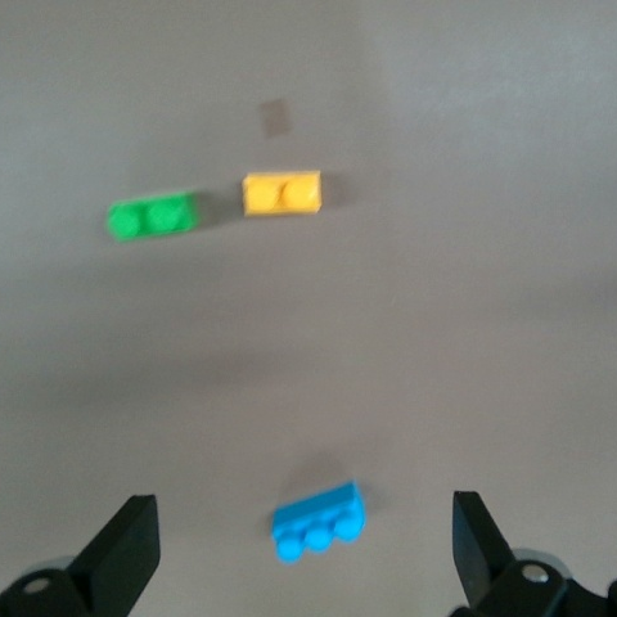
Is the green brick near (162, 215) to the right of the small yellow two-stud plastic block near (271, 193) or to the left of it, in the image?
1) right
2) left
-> 2
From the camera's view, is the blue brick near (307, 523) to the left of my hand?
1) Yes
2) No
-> 1
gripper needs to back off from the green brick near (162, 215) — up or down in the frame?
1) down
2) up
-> 1
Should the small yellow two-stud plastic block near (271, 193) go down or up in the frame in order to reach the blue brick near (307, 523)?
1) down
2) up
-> 1
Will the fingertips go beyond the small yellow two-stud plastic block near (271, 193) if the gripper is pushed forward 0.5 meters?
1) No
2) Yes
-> 2
